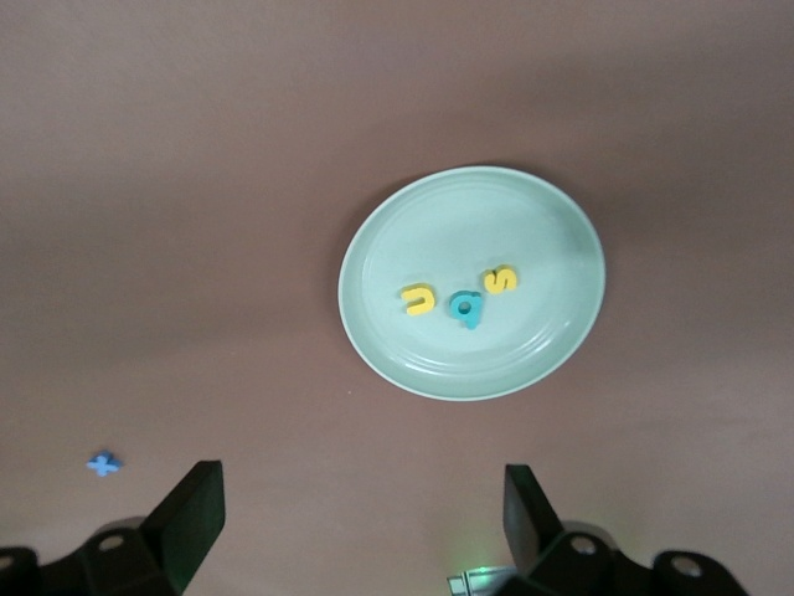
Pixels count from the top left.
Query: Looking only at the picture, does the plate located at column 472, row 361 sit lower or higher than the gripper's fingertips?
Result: Higher.
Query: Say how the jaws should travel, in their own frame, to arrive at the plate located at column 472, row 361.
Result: 7.5 cm to the right / 2.2 cm down / 24.7 cm forward.
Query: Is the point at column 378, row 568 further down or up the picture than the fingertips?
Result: Down.
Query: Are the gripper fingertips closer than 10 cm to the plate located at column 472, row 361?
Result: No.
